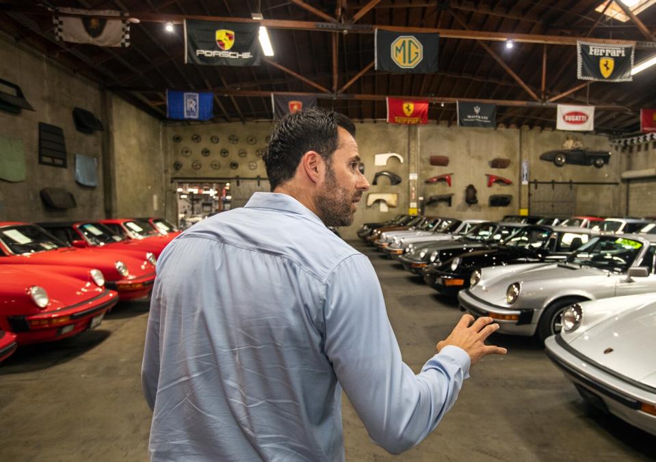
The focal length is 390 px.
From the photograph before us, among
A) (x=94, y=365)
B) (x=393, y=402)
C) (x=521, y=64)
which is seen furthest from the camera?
(x=521, y=64)

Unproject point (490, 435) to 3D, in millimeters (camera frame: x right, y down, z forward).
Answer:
(1149, 1441, 2723)

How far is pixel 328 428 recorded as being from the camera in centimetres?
86

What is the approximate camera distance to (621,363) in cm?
249

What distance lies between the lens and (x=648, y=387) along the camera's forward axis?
2.24 m

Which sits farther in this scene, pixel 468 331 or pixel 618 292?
pixel 618 292

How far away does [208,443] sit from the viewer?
0.82m

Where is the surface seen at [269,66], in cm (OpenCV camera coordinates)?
(-211, -596, 1398)

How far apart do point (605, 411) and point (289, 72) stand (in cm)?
1113

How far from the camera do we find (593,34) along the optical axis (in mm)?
11820

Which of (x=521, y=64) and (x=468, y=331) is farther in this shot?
(x=521, y=64)

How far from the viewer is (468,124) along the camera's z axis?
12.4m

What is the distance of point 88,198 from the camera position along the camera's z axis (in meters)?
12.1

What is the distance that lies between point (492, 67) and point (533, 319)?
1384 centimetres

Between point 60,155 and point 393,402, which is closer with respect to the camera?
point 393,402

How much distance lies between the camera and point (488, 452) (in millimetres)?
2520

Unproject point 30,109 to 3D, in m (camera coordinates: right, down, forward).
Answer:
(-7.34, -3.00, 9.52)

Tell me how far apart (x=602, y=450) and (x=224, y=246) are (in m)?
2.99

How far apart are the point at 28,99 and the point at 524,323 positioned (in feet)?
39.0

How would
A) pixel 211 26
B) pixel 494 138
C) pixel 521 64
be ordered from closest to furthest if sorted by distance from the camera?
pixel 211 26 < pixel 521 64 < pixel 494 138

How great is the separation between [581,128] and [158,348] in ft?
46.6

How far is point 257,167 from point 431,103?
29.6ft

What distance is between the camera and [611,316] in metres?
3.04
